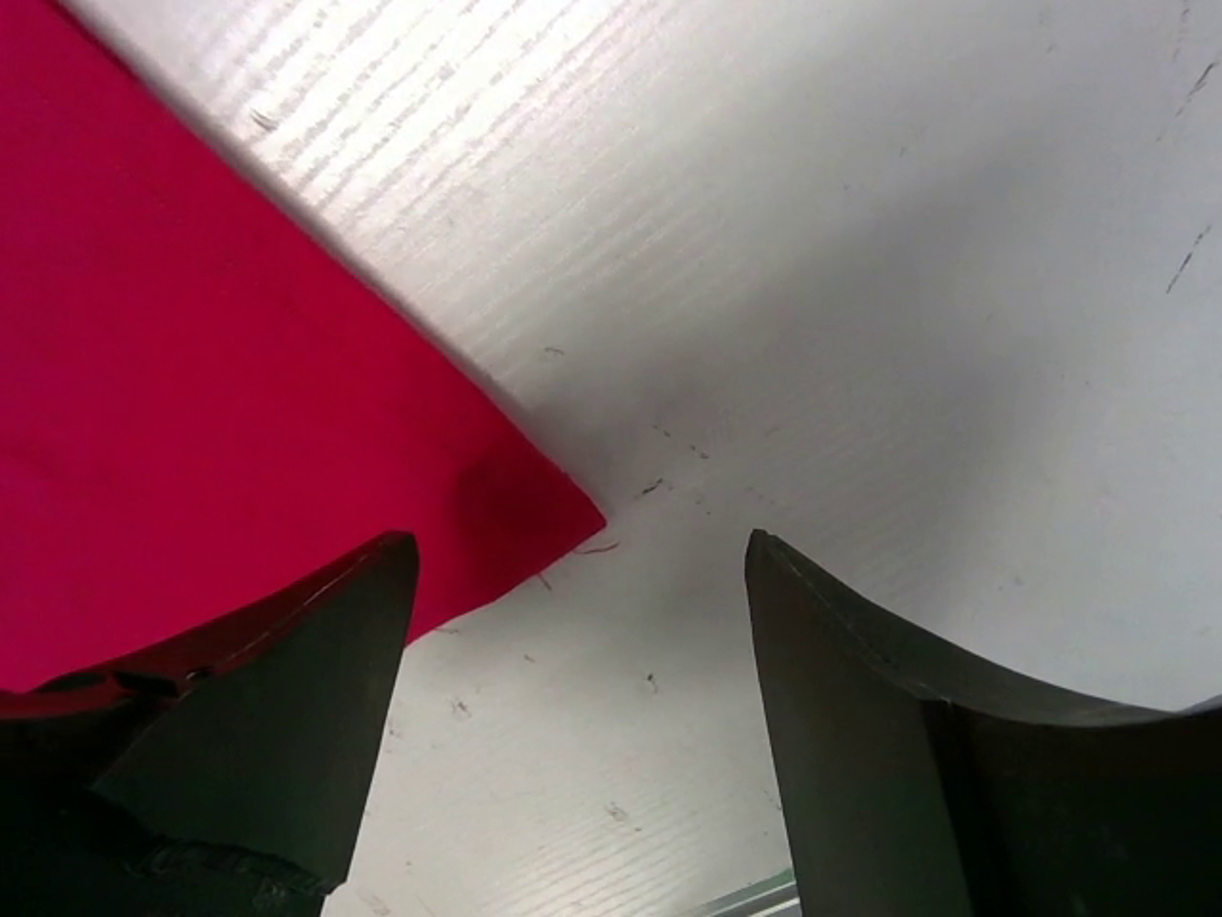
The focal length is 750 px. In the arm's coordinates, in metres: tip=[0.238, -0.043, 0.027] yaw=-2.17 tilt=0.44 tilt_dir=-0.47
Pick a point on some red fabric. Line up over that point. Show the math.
Red fabric: at (222, 415)
Going straight down, the gripper lands at: (588, 510)
Gap right in the image ≈ -0.078 m
Gap up in the image ≈ 0.022 m
Image right, in the arm's axes = (cos(yaw), sin(yaw)) = (cos(-2.17), sin(-2.17)) = (-0.564, -0.826)
Image up, in the arm's axes = (-sin(yaw), cos(yaw)) = (0.826, -0.564)
Move = gap right * image right + gap up * image up = -0.078 * (-0.564, -0.826) + 0.022 * (0.826, -0.564) = (0.062, 0.052) m
Target = tip + move = (0.238, -0.043) + (0.062, 0.052) = (0.300, 0.009) m
Distance to move = sqrt(0.062^2 + 0.052^2) = 0.081 m
Lined up to begin with (within 0.02 m)? 0.081 >= 0.02, so no
